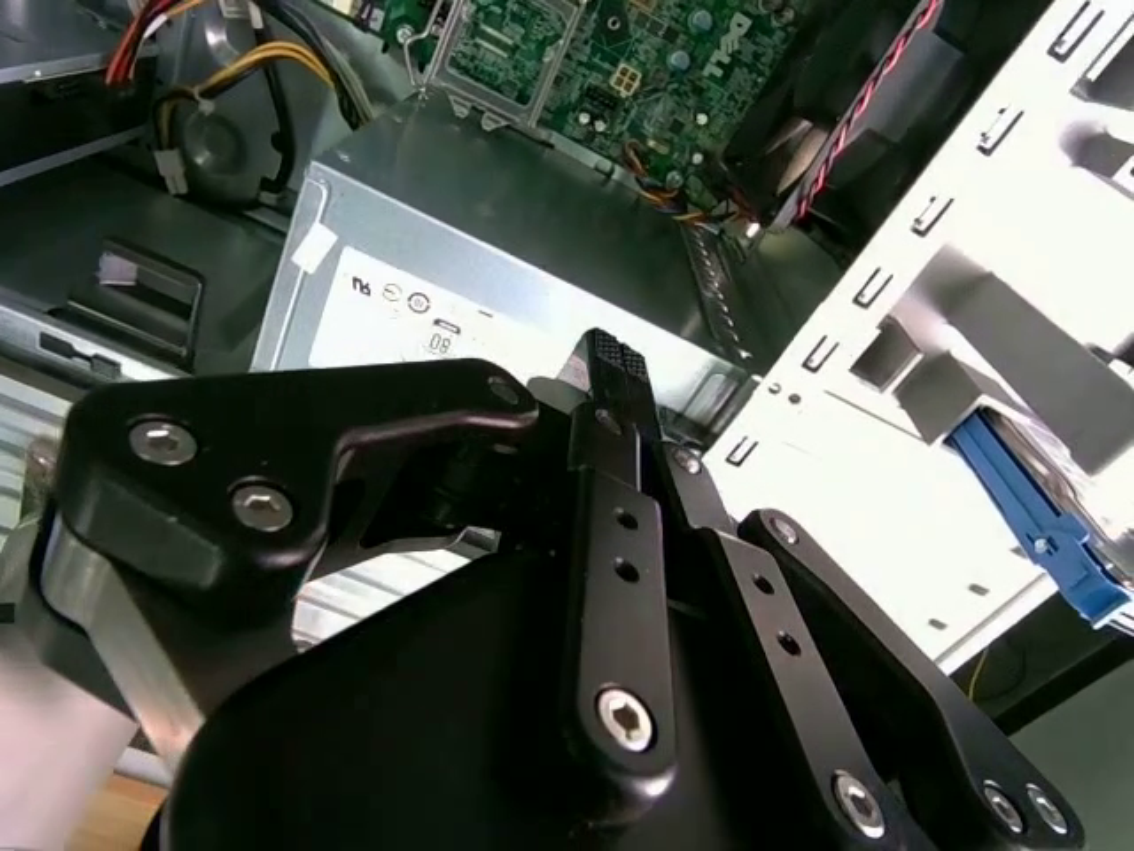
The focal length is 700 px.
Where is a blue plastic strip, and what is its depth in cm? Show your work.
Position in the image: (1053, 536)
Edges: (1017, 538), (1055, 505)
Span in the image = sqrt((1055 - 1017)^2 + (538 - 505)^2) = 50 px
True span ≈ 2.0 cm
Depth = focal length * true span / span in the image = 700 * 2.0 / 50 = 28.0 cm
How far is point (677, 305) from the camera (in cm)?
23.2
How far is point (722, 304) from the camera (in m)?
0.26
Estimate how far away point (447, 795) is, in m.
0.06
